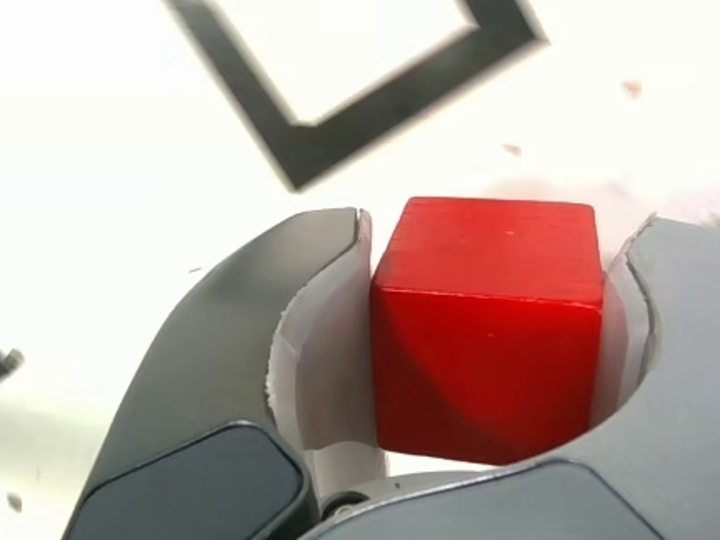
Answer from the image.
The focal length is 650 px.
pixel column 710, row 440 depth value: 0.062m.
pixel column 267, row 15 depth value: 0.201m.
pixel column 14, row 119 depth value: 0.239m.
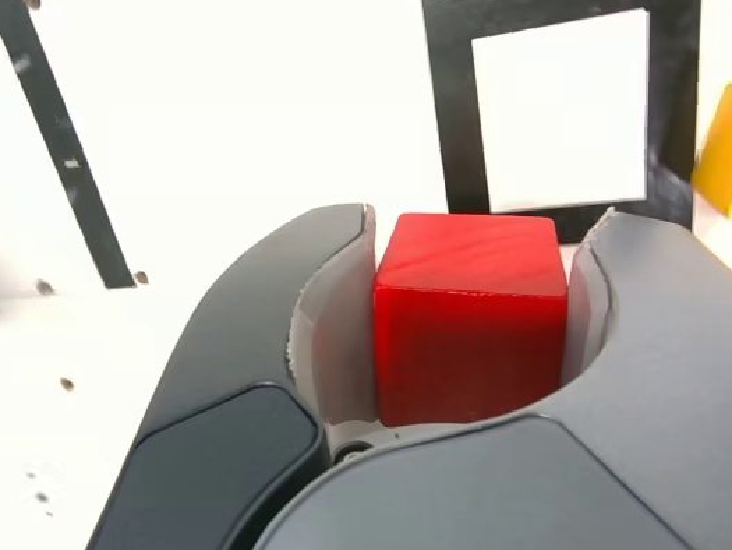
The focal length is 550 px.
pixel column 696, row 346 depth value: 0.070m.
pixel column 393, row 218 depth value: 0.242m.
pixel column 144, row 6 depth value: 0.225m.
